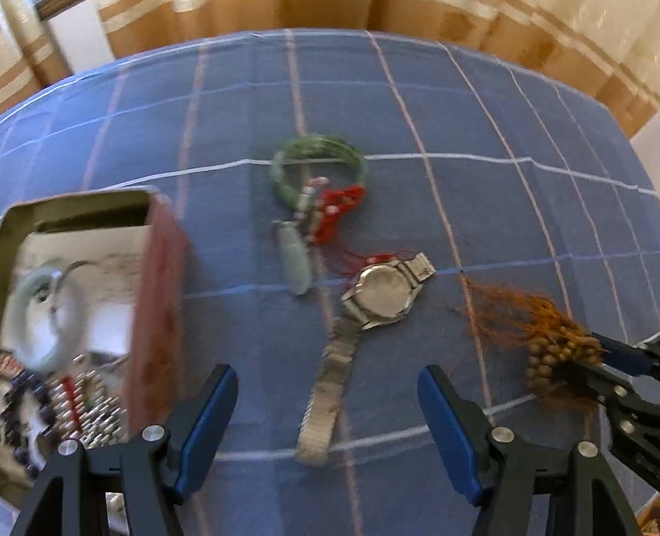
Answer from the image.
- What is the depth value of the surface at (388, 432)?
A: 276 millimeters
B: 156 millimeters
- B: 156 millimeters
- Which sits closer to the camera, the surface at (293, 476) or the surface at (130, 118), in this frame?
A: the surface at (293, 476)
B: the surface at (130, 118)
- A: the surface at (293, 476)
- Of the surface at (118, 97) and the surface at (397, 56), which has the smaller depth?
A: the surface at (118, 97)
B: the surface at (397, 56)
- A: the surface at (118, 97)
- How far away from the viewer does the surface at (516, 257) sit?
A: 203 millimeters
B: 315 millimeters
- A: 203 millimeters
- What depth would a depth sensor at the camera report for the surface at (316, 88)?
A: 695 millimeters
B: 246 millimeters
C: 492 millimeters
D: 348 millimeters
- B: 246 millimeters
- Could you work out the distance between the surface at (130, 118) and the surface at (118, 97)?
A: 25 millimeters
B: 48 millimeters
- B: 48 millimeters
